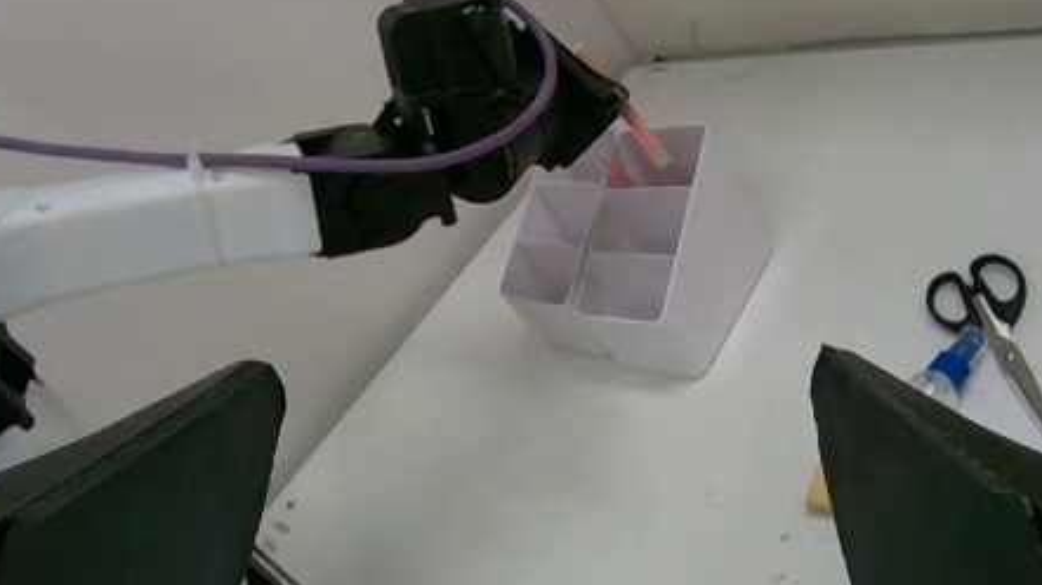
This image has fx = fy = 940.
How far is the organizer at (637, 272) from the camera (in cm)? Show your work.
Real span ≈ 19.1 cm
Edges: (610, 355), (679, 127)
Span in pixels = √((679 - 610)² + (355 - 127)²) = 238 px
Depth = focal length × real span / span in pixels = 940 × 19.1 / 238 = 75.4 cm
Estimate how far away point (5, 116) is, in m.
0.769
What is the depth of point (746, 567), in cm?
58.1
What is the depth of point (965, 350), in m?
0.582
